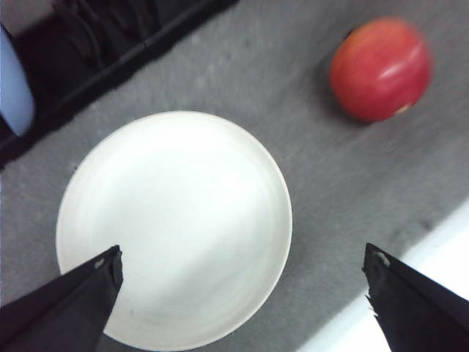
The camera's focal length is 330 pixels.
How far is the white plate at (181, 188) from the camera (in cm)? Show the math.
True size: about 20.6 cm
Edge pixels: (109, 136), (244, 321)
Size in the image = sqrt((244 - 109)^2 + (321 - 136)^2) = 229 px
Depth = focal length * true size / size in the image = 330 * 20.6 / 229 = 29.7 cm
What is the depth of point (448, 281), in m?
0.282
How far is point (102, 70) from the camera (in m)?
0.335
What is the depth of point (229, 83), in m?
0.349
